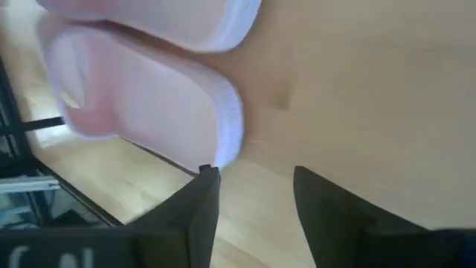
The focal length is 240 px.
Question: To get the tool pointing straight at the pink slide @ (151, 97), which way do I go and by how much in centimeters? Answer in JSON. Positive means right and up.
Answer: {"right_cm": -8.9, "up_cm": 1.0}

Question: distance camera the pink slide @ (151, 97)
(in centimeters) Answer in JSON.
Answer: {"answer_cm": 21.5}

